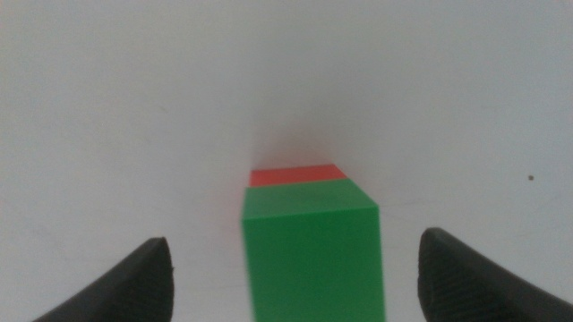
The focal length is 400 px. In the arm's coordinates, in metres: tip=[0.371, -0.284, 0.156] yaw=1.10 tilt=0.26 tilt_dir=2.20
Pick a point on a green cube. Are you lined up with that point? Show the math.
Green cube: pixel (311, 227)
Spot straight below the gripper: (292, 247)
Gap right in the image ≈ 0.007 m
Gap up in the image ≈ 0.007 m
Image right, in the arm's axes = (cos(yaw), sin(yaw)) = (cos(1.10), sin(1.10)) = (0.454, 0.891)
Image up, in the arm's axes = (-sin(yaw), cos(yaw)) = (-0.891, 0.454)
Move = gap right × image right + gap up × image up = 0.007 × (0.454, 0.891) + 0.007 × (-0.891, 0.454) = (-0.003, 0.009) m
New position = tip + move = (0.371, -0.284) + (-0.003, 0.009) = (0.368, -0.275) m
Length of the move = √((-0.003)² + 0.009²) = 0.009 m
Lined up (within 0.02 m)? 0.009 < 0.02, so yes
